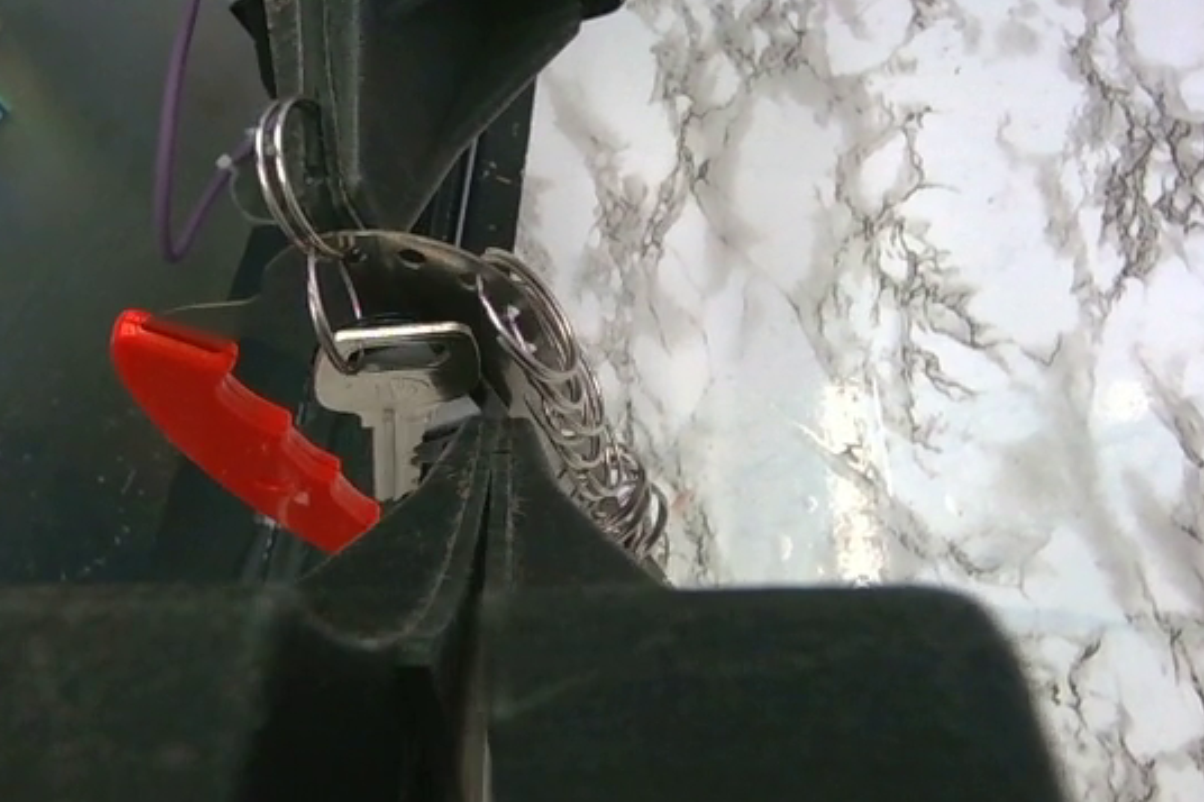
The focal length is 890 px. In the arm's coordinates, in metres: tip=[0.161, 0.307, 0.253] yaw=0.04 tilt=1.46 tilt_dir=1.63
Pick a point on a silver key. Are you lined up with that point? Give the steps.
Silver key: pixel (416, 367)
Going straight down, the gripper lands at: (497, 438)
Error right in the image ≈ -0.006 m
Error up in the image ≈ -0.002 m
Image right, in the arm's axes = (cos(yaw), sin(yaw)) = (cos(0.04), sin(0.04)) = (0.999, 0.040)
Image up, in the arm's axes = (-sin(yaw), cos(yaw)) = (-0.040, 0.999)
Move = error right × image right + error up × image up = -0.006 × (0.999, 0.040) + (-0.002) × (-0.040, 0.999) = (-0.006, -0.002) m
Target = tip + move = (0.161, 0.307) + (-0.006, -0.002) = (0.155, 0.305) m
Length of the move = √((-0.006)² + (-0.002)²) = 0.006 m
Lined up (within 0.02 m)? 0.006 < 0.02, so yes
